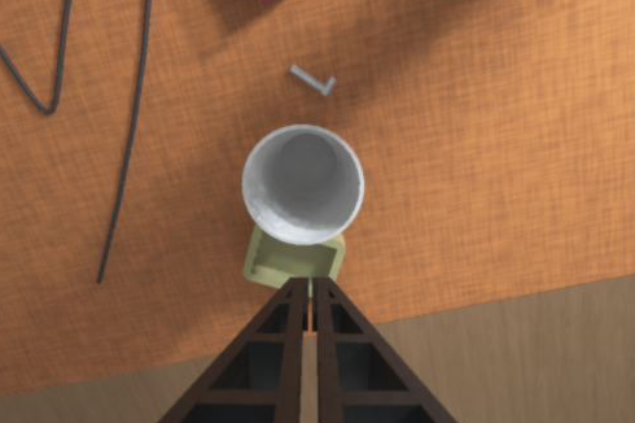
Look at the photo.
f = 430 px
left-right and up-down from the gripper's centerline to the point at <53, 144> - left: 10 inches, up: 1 inch
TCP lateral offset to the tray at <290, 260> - left: 1 inch
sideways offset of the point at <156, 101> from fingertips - left: 6 inches
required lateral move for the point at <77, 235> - left
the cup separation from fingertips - 12 inches
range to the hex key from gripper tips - 12 inches
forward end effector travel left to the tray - 12 inches
